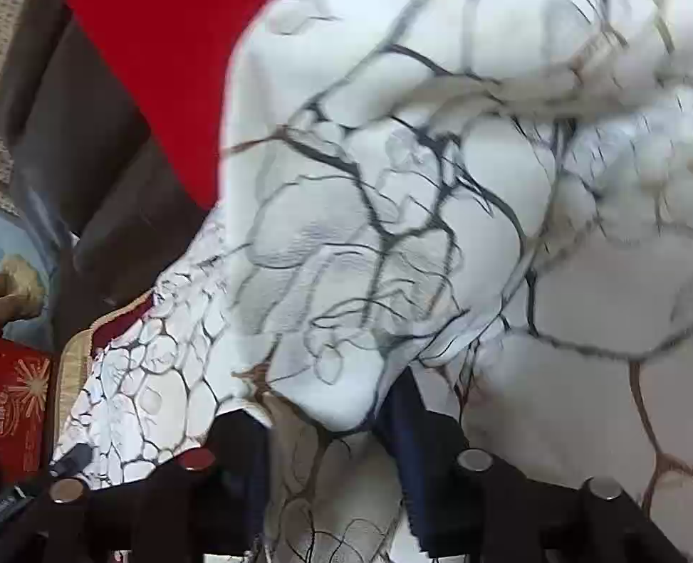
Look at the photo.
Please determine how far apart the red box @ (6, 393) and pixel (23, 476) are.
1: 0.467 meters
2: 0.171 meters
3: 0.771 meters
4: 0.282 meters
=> 2
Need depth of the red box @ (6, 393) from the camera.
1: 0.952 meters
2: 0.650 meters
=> 2
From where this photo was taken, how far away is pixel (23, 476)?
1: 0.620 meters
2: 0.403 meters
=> 1
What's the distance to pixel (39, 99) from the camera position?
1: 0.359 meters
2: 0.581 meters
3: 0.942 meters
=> 2
